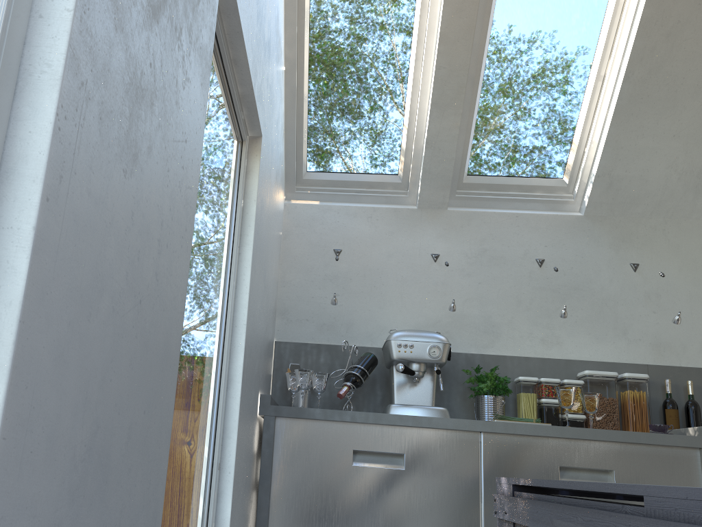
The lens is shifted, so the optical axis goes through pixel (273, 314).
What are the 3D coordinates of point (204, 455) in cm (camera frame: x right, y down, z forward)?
(-25, 48, 203)

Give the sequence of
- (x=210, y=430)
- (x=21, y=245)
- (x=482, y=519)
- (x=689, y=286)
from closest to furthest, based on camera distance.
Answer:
1. (x=21, y=245)
2. (x=210, y=430)
3. (x=482, y=519)
4. (x=689, y=286)

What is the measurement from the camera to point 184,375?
1699 mm

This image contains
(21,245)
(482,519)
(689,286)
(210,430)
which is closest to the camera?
(21,245)

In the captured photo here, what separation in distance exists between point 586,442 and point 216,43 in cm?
231

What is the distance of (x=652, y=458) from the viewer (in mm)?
2709

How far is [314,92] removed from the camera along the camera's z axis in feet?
11.6

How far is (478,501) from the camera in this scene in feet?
8.92

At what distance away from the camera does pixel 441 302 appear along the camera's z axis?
3512 millimetres

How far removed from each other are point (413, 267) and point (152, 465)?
8.85ft

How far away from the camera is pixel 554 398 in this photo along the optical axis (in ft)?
10.5

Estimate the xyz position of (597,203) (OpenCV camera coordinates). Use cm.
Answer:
(189, -65, 353)

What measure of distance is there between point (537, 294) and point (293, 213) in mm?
1517

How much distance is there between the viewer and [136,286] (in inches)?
40.2

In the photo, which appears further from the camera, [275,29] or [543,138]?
[543,138]

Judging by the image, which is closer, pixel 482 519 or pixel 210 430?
pixel 210 430

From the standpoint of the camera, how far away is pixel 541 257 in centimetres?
353

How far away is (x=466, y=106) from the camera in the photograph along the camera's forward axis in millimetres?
3397

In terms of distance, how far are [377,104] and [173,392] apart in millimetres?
2774

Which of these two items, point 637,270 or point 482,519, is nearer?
point 482,519

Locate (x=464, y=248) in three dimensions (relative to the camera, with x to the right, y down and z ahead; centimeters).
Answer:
(113, -40, 358)

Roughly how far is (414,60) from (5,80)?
10.2 feet

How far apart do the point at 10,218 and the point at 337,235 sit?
309cm
